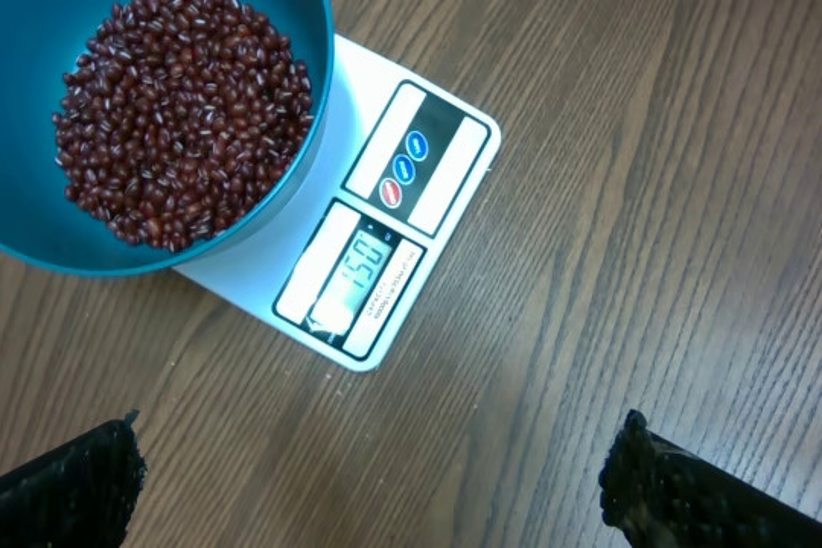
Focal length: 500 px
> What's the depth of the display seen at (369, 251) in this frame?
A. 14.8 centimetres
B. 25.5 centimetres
B
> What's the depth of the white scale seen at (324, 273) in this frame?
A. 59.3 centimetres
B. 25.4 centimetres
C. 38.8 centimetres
B
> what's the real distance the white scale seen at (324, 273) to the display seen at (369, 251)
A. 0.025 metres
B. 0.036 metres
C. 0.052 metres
A
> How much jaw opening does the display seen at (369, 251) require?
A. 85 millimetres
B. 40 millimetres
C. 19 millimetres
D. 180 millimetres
C
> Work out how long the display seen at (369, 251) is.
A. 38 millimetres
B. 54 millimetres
B
